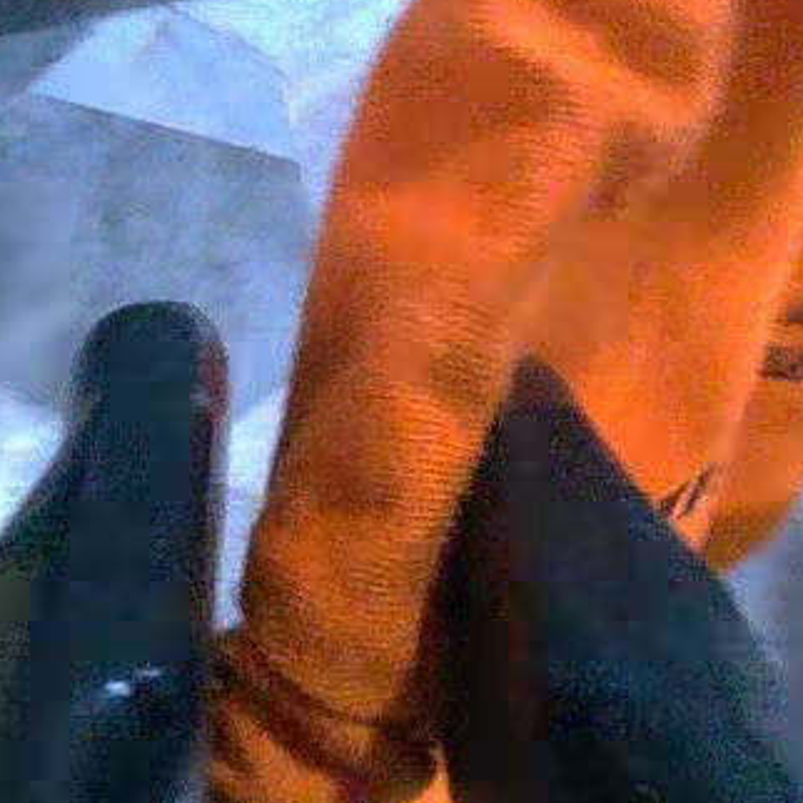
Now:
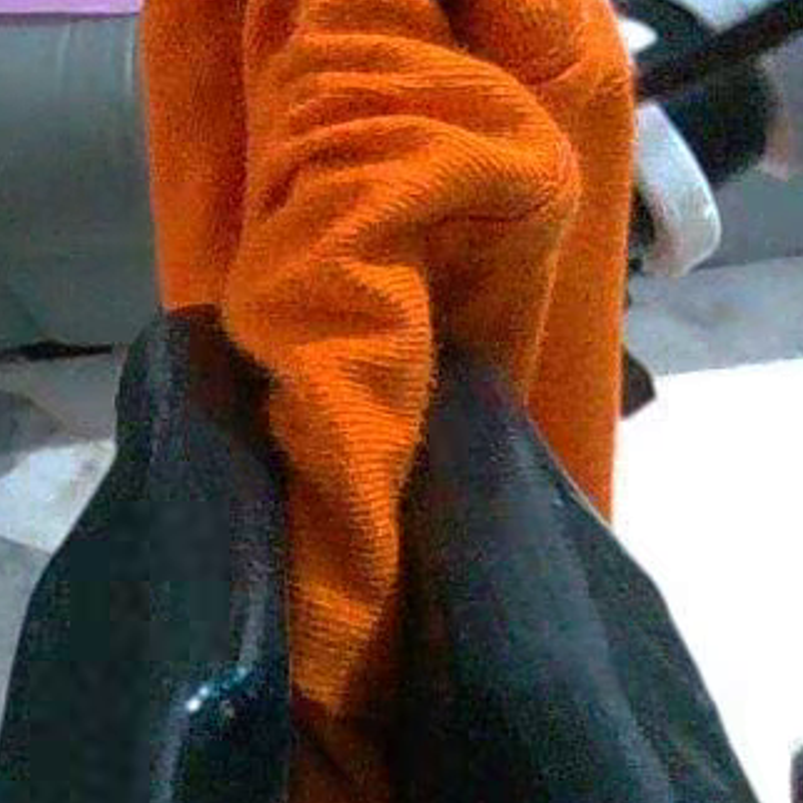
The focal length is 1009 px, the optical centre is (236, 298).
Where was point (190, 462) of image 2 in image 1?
on the gripper
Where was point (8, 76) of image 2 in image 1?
out of view
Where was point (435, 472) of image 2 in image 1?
on the gripper
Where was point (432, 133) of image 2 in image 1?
moved
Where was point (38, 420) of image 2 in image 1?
out of view
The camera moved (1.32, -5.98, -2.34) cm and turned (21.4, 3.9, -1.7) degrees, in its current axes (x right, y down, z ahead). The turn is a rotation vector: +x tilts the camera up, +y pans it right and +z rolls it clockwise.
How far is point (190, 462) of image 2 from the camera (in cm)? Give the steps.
Same point in image 1: it moves with the camera, so can't triangulate
Estimated depth ~ 6.4 cm
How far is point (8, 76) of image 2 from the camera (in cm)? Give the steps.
Same point in image 1: out of view, so can't triangulate
Estimated depth ~ 85.7 cm
